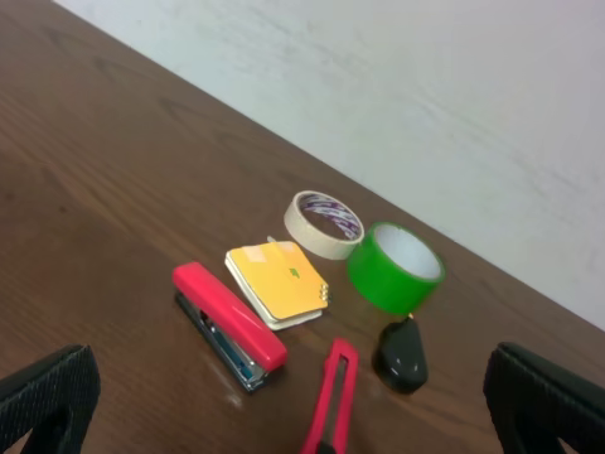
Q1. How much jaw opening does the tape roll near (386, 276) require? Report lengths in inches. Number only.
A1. 3.1

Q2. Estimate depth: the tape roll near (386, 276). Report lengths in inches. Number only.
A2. 15.4

